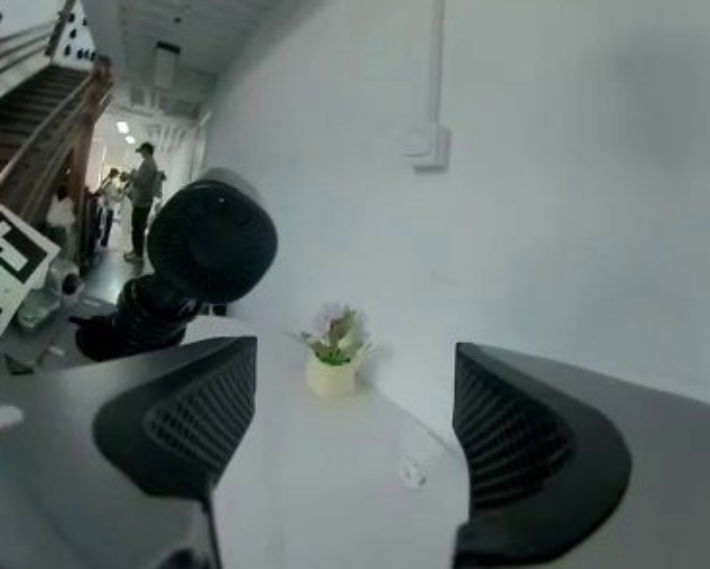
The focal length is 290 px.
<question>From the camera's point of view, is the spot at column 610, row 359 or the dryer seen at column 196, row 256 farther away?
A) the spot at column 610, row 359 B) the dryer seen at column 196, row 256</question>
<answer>A) the spot at column 610, row 359</answer>
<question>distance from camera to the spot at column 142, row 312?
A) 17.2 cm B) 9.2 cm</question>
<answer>A) 17.2 cm</answer>
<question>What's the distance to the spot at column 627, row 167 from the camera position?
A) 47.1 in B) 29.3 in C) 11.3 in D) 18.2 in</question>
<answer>C) 11.3 in</answer>
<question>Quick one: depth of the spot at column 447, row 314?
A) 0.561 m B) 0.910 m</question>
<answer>A) 0.561 m</answer>
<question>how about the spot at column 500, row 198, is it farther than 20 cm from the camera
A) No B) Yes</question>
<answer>B) Yes</answer>
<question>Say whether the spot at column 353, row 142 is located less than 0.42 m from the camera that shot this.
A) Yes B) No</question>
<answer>B) No</answer>
